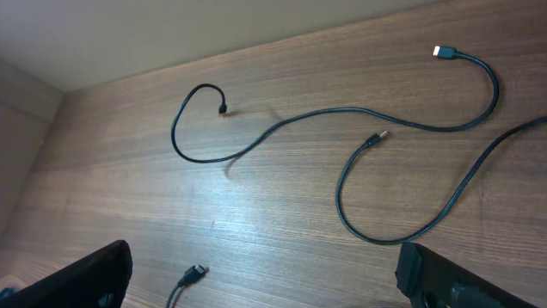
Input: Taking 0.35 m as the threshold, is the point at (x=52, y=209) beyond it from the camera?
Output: Yep.
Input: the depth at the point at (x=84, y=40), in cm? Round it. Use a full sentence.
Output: Relative to the camera, the point at (x=84, y=40) sits at a depth of 66 cm.
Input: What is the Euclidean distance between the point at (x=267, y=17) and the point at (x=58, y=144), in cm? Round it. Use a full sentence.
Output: The direct distance between the point at (x=267, y=17) and the point at (x=58, y=144) works out to 74 cm.
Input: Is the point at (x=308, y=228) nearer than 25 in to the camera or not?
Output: Yep.
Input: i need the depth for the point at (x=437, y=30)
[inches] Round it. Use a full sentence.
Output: From the viewpoint of this photo, the point at (x=437, y=30) is 17 in away.
